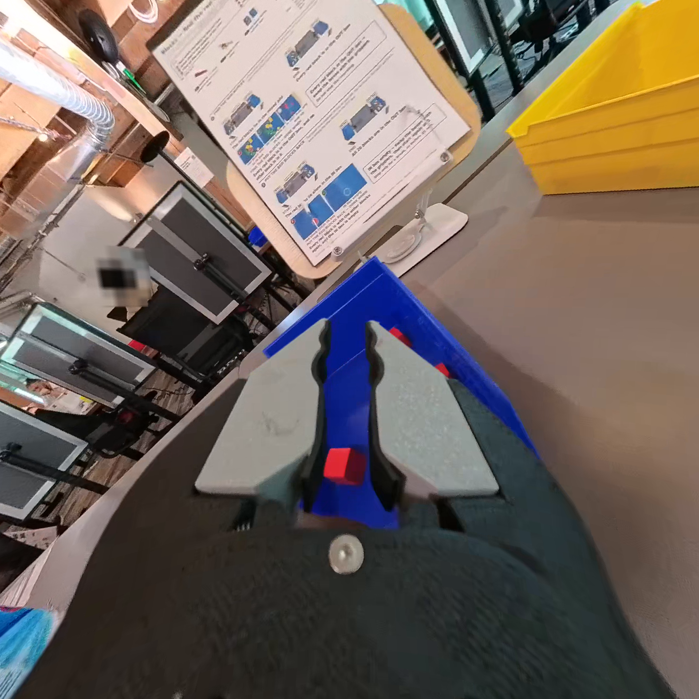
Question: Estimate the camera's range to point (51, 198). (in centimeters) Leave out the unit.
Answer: 402.7

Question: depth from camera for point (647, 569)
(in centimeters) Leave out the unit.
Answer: 15.8

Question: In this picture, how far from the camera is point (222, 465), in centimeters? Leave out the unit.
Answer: 6.8

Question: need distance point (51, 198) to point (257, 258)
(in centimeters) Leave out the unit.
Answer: 528.4

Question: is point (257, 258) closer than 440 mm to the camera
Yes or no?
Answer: no

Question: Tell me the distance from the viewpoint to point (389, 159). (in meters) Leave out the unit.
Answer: 0.420

